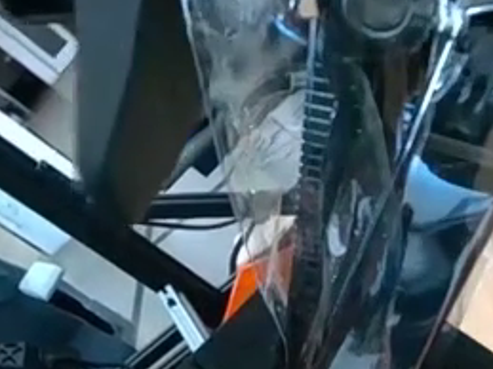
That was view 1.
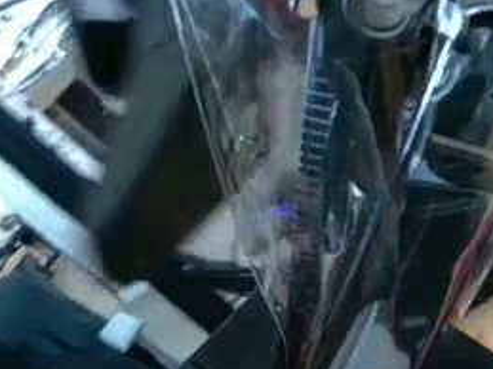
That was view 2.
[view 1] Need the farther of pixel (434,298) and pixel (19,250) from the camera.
I think pixel (19,250).
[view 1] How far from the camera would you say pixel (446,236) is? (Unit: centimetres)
Pixel (446,236) sits about 6.6 cm away.
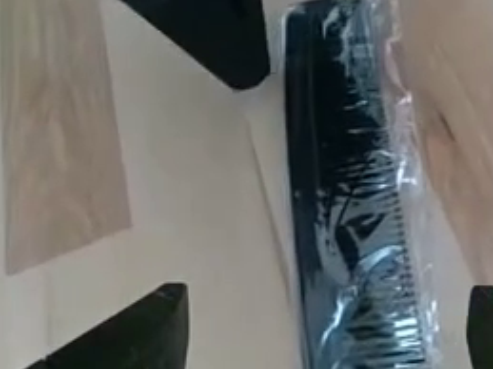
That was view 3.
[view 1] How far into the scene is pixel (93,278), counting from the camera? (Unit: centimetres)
That's 382.0 cm.
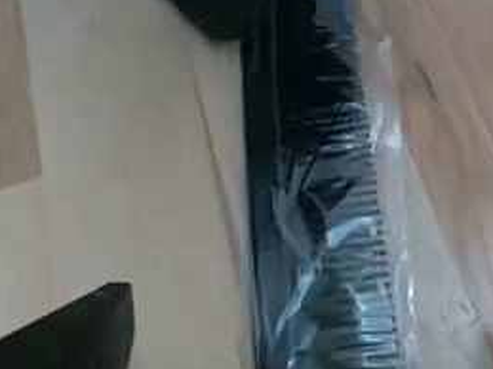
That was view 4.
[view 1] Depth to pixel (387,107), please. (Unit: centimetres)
Roughly 6.3 cm.
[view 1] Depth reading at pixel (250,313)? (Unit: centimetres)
9.1 cm, roughly.
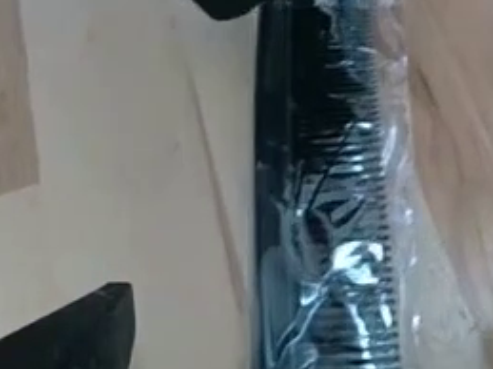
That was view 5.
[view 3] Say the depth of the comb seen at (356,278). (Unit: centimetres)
Somewhere near 15.8 cm.
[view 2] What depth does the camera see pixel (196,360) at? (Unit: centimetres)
About 7.5 cm from the camera.
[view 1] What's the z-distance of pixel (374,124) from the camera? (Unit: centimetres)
That's 6.4 cm.
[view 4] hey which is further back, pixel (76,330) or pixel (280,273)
The more distant is pixel (280,273).
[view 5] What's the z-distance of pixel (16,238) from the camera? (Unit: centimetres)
About 15.2 cm from the camera.
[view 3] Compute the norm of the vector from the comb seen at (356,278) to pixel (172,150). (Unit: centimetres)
About 7.5 cm apart.
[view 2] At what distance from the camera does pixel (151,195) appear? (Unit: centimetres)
Roughly 9.0 cm.
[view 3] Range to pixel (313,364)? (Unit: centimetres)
15.2 cm.
